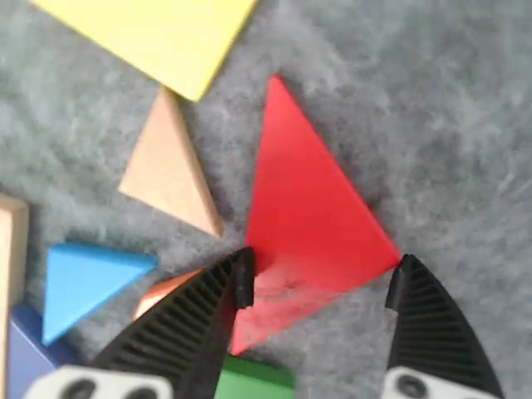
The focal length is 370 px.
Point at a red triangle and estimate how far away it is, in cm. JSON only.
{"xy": [317, 238], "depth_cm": 11.8}
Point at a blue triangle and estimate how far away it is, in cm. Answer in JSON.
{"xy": [86, 274], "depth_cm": 12.1}
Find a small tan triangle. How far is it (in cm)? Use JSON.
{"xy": [163, 176], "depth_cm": 11.3}
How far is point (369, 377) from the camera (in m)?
0.14
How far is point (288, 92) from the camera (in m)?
0.11
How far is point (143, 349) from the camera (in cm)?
8.2
